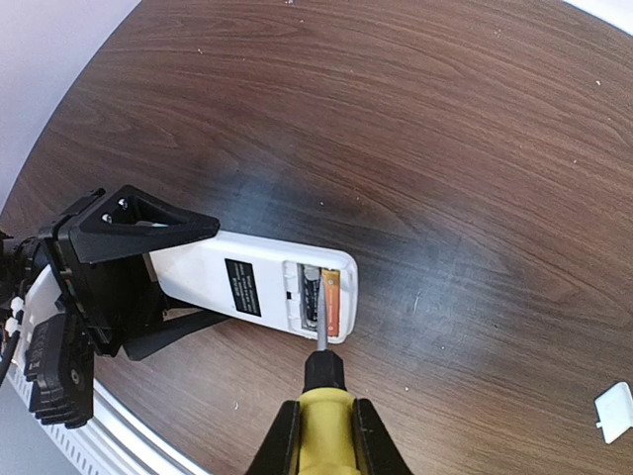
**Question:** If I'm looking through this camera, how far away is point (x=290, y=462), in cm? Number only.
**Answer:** 6.0

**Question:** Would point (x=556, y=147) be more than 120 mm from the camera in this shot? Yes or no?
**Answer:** yes

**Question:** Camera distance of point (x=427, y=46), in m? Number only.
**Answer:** 0.324

